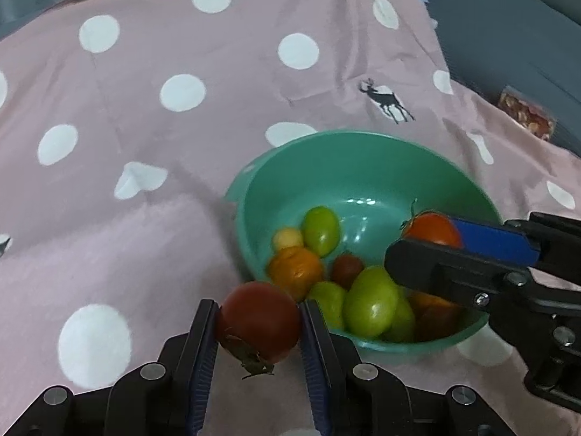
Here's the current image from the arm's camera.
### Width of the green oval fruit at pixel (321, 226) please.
approx. 3.3 cm

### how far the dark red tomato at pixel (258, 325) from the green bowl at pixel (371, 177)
approx. 24.3 cm

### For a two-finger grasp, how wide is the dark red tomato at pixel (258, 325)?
approx. 2.8 cm

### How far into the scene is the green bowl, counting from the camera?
approx. 30.6 cm

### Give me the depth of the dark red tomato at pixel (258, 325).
approx. 10.2 cm

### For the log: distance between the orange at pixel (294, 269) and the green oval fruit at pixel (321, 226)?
approx. 5.6 cm

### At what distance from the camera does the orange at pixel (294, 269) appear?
approx. 23.4 cm

